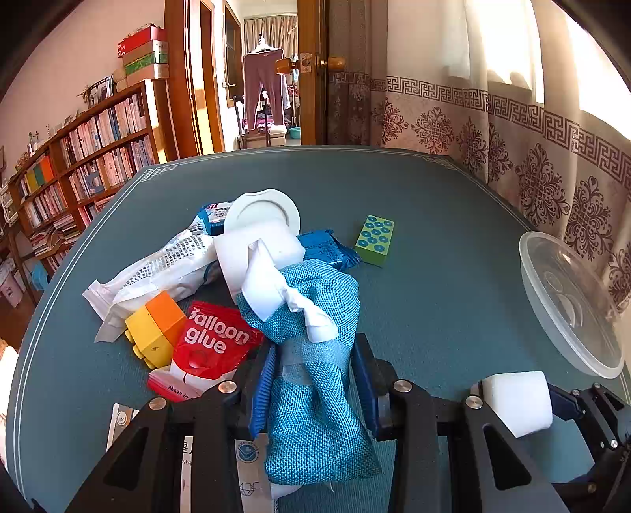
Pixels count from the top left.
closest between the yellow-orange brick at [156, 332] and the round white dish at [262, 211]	the yellow-orange brick
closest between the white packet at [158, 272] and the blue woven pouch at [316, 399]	the blue woven pouch
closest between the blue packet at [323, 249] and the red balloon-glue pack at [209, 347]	the red balloon-glue pack
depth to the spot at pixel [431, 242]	25.1 centimeters
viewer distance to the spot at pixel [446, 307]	18.5 centimeters
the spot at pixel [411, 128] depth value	54.5 centimeters
